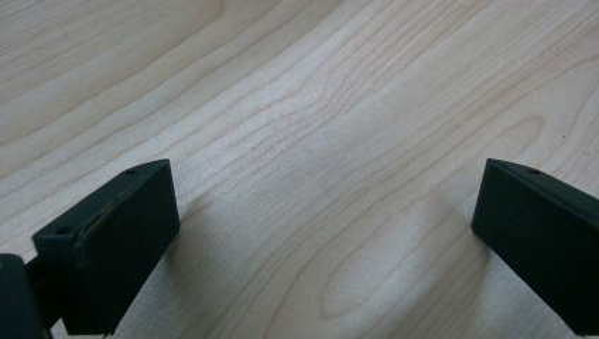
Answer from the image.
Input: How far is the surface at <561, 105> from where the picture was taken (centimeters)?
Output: 8.2 centimeters.
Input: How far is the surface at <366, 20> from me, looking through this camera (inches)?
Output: 3.7 inches.
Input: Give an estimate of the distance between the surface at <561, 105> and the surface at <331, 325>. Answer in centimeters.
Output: 8.4 centimeters.
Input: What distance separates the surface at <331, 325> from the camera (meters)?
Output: 0.061 meters.
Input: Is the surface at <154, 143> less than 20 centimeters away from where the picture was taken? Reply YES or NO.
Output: YES.
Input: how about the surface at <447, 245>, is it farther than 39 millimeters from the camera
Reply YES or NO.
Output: YES.
